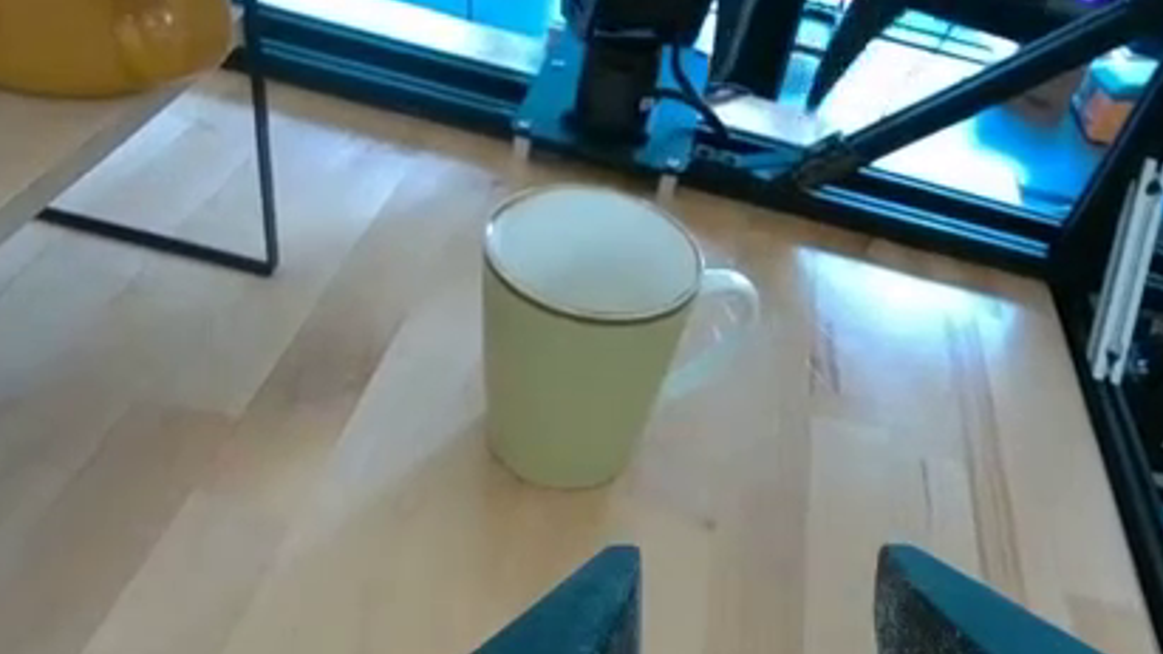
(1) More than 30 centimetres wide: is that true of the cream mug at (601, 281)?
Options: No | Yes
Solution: No
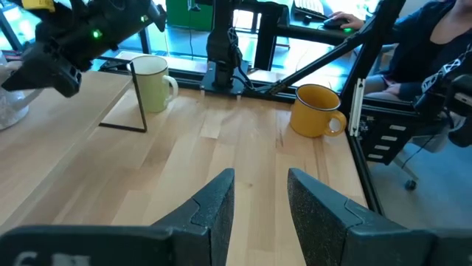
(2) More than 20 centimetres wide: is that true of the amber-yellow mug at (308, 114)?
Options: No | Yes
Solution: No
